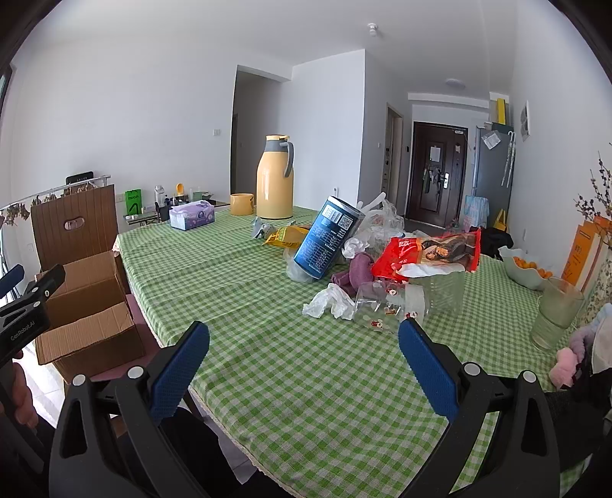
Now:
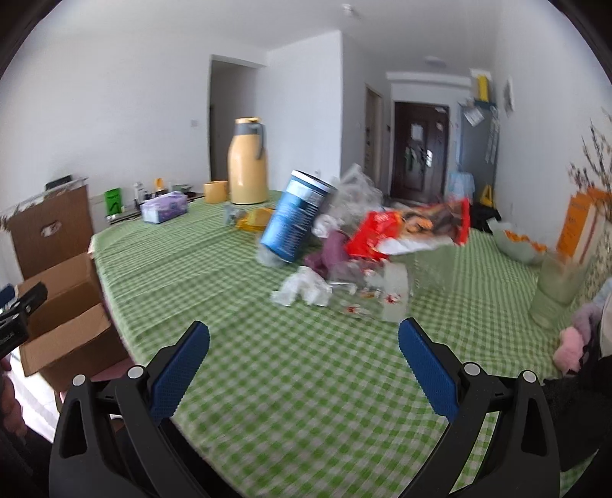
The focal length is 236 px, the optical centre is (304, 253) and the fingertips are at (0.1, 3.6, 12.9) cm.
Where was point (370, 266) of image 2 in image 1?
[391, 287]
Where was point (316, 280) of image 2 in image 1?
[343, 297]
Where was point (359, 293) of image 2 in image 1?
[381, 310]
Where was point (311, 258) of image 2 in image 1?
[337, 276]
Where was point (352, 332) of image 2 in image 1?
[374, 343]
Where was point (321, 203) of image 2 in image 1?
[349, 227]
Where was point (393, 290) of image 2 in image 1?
[411, 309]
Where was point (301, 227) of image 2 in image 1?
[330, 247]
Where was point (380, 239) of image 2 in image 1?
[402, 264]
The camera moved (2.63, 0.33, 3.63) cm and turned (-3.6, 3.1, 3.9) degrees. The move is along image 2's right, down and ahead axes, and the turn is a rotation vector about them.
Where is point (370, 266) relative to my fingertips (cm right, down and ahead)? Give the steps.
Same point in image 1: (391, 287)
Lens distortion: small
With the camera's turn undone = (391, 287) rotated by (3.6, -3.1, -3.9) degrees = (378, 266)
Disparity in x = 378 - 370 = 8 px, too small to triangulate
Depth ≈ 26.5 cm
Right of the camera ≈ 7.6 cm
Down from the camera ≈ 1.5 cm
From the fingertips = (right, down, depth) - fingertips = (7.6, 1.5, 26.5) - (0.1, 3.6, 12.9) = (7.5, -2.1, 13.6) cm
If I closed now, would that point be between the fingertips? no
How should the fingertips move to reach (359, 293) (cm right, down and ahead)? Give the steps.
Same point in image 1: (381, 310)
Lens distortion: too large to triangulate
Depth ≈ 25.8 cm
Right of the camera ≈ 6.3 cm
Down from the camera ≈ 4.5 cm
From the fingertips = (right, down, depth) - fingertips = (6.3, 4.5, 25.8) - (0.1, 3.6, 12.9) = (6.2, 0.9, 12.9) cm
If I closed now, would that point be between the fingertips? no
